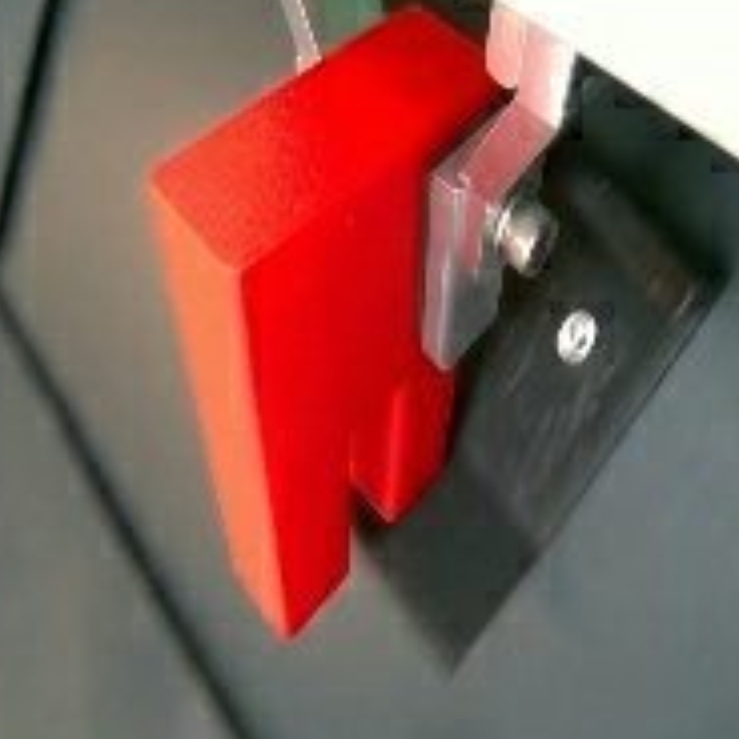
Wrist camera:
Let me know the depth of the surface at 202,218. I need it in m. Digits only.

0.10

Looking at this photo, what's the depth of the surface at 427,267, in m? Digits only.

0.13

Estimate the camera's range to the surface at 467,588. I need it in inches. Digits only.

7

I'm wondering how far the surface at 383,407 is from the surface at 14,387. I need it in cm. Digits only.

27

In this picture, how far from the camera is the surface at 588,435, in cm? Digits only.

18

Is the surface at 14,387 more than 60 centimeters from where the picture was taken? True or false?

False

